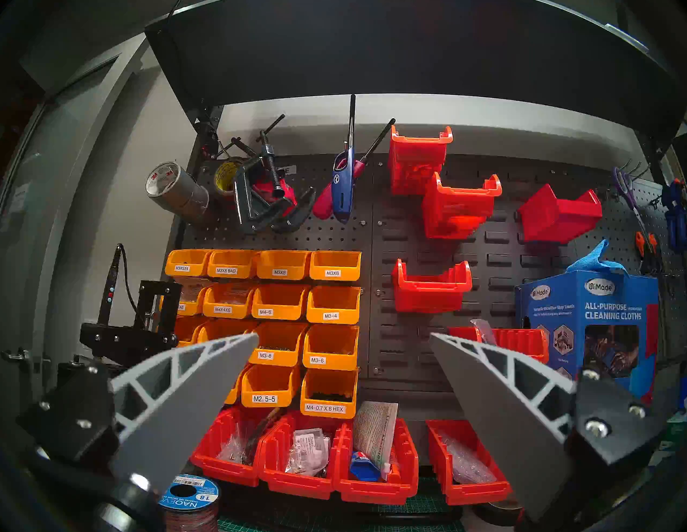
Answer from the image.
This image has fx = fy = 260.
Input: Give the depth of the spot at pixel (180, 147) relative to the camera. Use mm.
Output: 845 millimetres
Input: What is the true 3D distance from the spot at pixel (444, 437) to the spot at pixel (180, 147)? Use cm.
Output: 111.3 centimetres
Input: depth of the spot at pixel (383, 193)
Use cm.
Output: 58.5 centimetres
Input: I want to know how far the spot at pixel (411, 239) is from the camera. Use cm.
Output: 55.4 centimetres
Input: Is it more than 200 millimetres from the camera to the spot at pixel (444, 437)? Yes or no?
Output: Yes
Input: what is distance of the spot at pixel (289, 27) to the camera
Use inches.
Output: 18.4 inches
